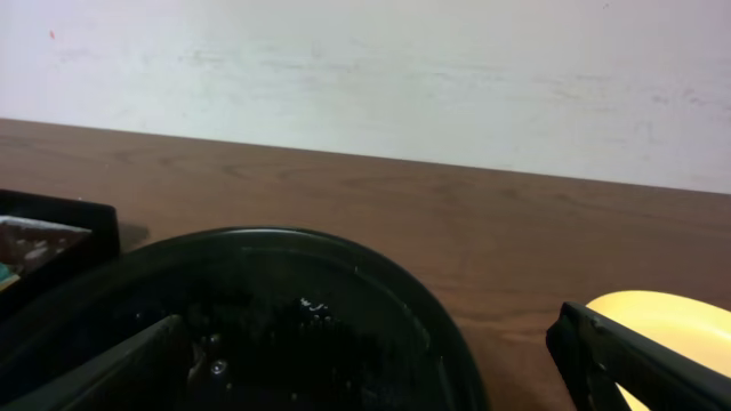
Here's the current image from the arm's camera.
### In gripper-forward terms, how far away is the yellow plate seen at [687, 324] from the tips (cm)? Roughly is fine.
Approx. 17 centimetres.

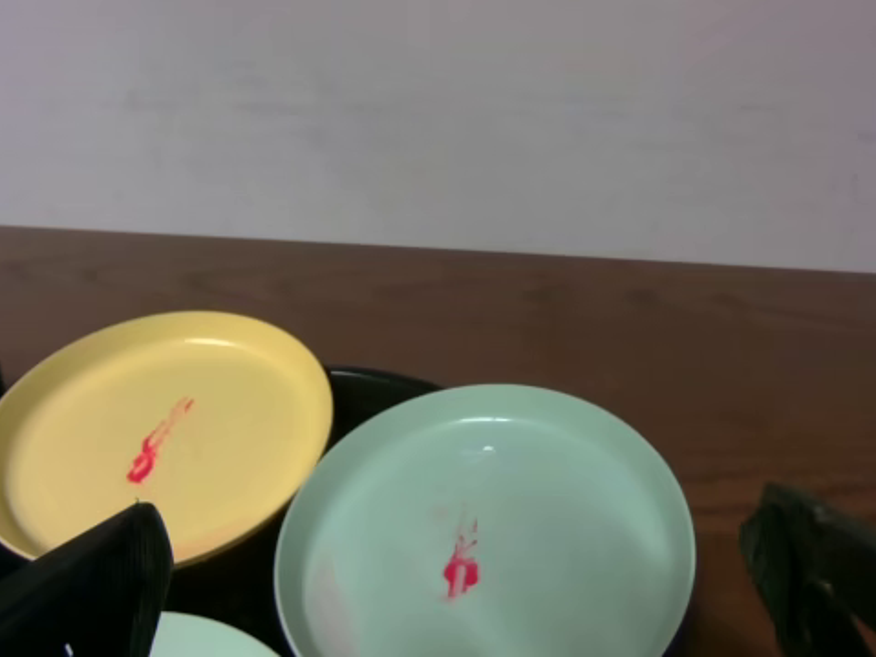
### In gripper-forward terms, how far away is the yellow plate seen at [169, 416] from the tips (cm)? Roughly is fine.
Approx. 22 centimetres.

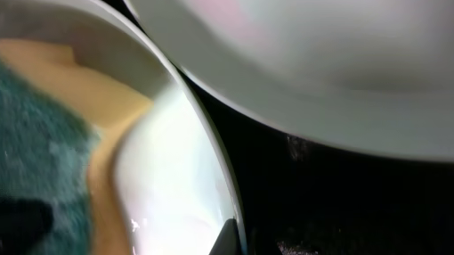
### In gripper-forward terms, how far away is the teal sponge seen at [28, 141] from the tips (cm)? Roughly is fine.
Approx. 3 centimetres.

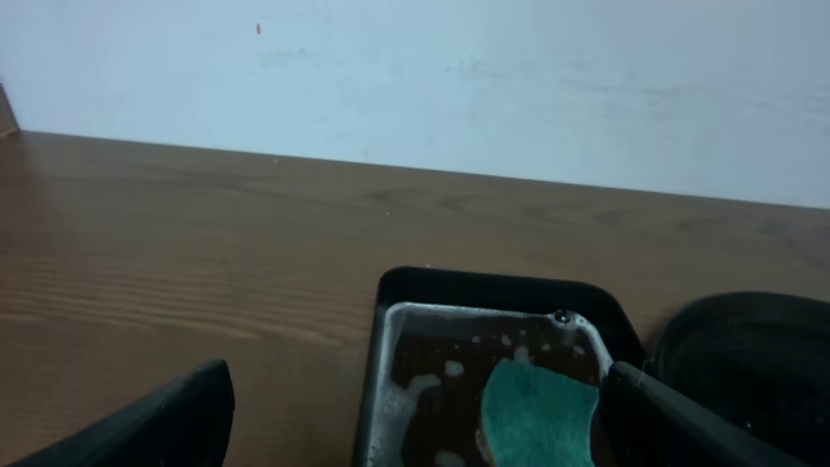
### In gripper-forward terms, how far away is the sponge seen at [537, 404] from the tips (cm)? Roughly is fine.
Approx. 11 centimetres.

